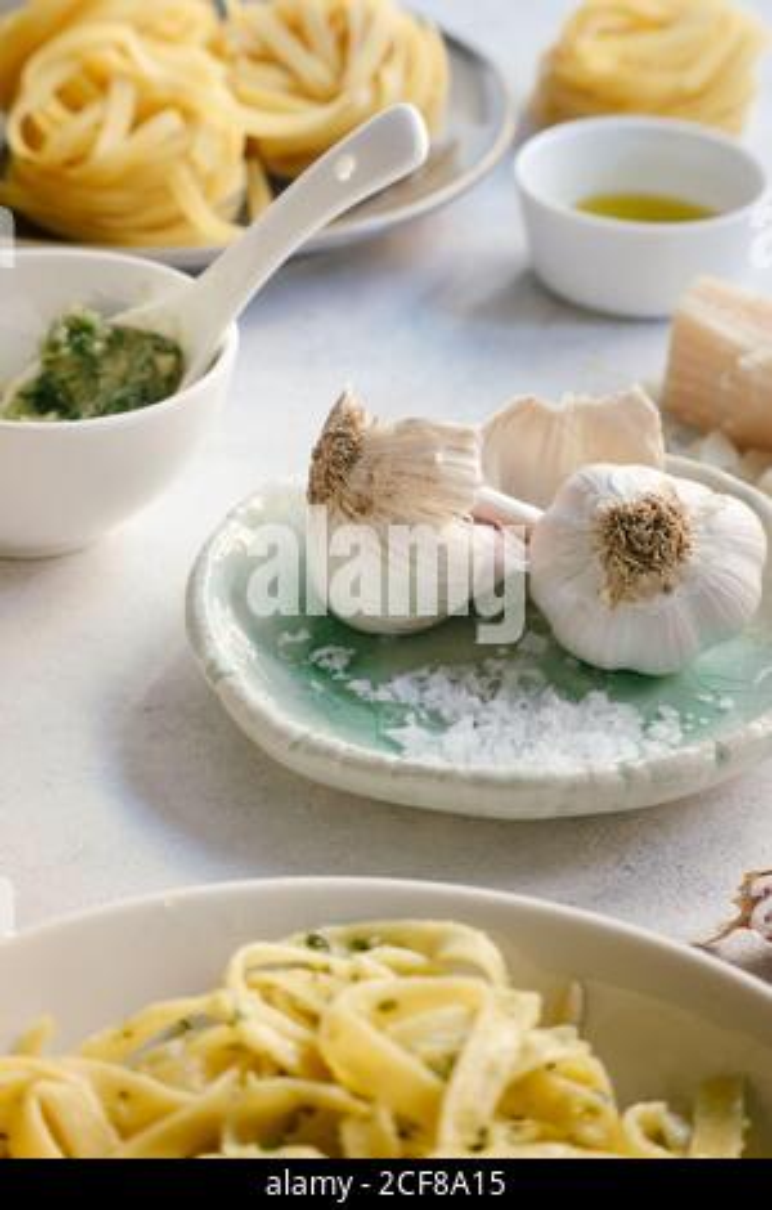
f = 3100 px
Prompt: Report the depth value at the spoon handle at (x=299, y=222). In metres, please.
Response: Roughly 0.751 m

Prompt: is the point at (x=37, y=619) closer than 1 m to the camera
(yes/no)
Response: Yes

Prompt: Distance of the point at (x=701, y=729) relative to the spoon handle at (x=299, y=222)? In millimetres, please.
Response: Roughly 168 mm

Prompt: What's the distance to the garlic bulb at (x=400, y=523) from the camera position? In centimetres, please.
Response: Roughly 68.4 cm

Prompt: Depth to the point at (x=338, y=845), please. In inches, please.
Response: Roughly 26.3 in

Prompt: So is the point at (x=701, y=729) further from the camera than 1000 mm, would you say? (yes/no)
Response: No

